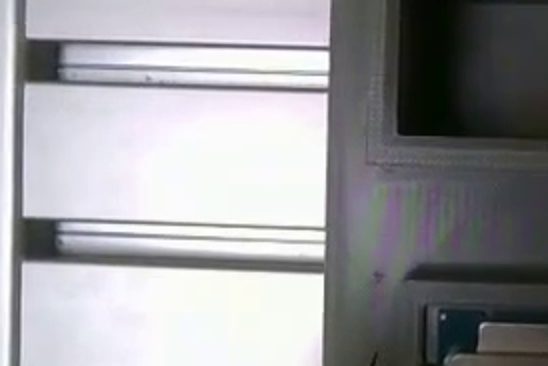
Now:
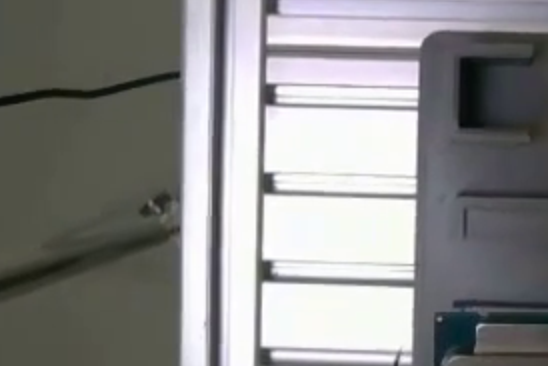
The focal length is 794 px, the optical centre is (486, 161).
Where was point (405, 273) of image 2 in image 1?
out of view
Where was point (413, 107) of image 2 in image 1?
[322, 87]
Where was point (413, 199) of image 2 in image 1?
[321, 273]
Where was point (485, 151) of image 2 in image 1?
[467, 178]
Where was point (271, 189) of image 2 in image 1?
[41, 249]
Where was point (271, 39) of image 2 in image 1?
out of view
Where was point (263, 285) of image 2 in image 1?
out of view
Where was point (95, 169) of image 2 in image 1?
hidden
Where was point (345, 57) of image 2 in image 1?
out of view
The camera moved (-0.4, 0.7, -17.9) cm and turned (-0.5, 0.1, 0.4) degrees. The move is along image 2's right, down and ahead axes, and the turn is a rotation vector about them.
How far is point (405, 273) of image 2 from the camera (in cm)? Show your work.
In image 1: out of view, so can't triangulate
Depth ≈ 35.5 cm
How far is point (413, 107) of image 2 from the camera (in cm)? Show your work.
In image 1: (322, 87)
Lens distortion: small
Corrected for the turn = (322, 87) rotated by (0.5, -0.1, -0.4) degrees = (320, 81)
Parallax in x = 320 − 413 = -93 px
Pixels from centre = 320 − 486 = -166 px
Depth = (focal length × move right − pixels from centre × move ahead) / parallax = (794 × (-0.4) − (-166) × (-17.9)) / (-93) = (-317.6 − 2971.4) / (-93) = -3289 / (-93) = 35.4 cm
